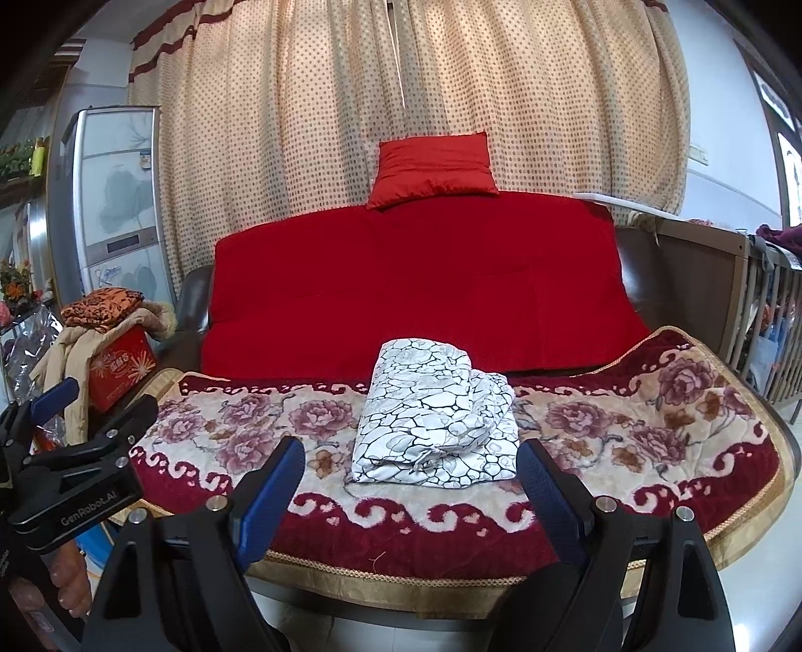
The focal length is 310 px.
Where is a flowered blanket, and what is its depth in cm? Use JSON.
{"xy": [658, 431], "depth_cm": 45.0}
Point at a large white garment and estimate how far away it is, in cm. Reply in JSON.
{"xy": [435, 422], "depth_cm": 39.6}
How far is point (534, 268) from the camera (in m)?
0.765
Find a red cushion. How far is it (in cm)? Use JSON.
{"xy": [424, 166], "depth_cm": 88.7}
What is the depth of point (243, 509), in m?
0.073
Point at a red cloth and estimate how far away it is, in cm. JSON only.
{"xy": [310, 293], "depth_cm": 88.8}
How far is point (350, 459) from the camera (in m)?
0.504
